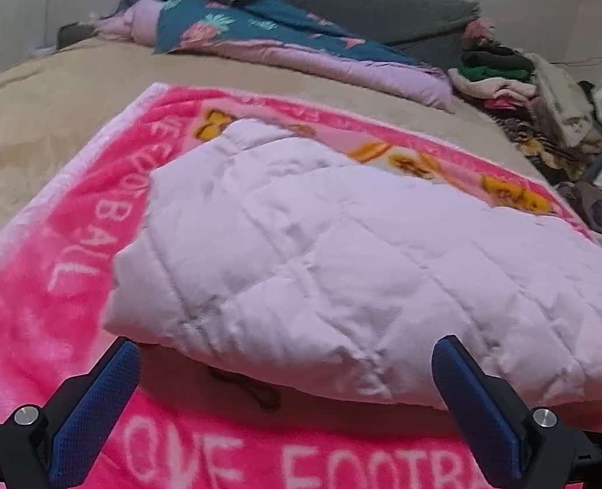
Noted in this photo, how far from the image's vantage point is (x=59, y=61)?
0.91 meters

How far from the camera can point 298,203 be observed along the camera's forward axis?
0.881 feet

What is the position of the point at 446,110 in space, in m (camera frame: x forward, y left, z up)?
(1.326, -0.602, 0.548)

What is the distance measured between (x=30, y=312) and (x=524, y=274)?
0.41 m

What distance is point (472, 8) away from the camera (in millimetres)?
1723

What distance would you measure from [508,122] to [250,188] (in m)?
1.79

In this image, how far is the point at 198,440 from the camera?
0.21 m

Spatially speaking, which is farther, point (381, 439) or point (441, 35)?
point (441, 35)

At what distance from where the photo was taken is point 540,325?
0.23 metres

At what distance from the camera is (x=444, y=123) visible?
114.7 cm

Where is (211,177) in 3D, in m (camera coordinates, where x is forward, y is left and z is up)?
(0.274, 0.070, 0.053)

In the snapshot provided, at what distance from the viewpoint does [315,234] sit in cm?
25.2

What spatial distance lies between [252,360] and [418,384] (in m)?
0.11

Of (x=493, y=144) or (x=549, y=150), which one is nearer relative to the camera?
(x=493, y=144)

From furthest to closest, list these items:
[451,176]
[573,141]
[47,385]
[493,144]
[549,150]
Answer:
[549,150] → [573,141] → [493,144] → [451,176] → [47,385]

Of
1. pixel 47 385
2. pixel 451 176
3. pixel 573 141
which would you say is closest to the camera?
pixel 47 385

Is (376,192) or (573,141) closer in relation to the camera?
(376,192)

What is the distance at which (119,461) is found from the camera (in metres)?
0.17

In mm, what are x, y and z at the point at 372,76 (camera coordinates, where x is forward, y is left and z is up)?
(1257, -278, 640)

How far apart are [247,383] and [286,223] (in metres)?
0.12

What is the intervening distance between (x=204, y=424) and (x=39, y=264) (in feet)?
0.70

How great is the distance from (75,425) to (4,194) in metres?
0.47

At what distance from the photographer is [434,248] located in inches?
10.10
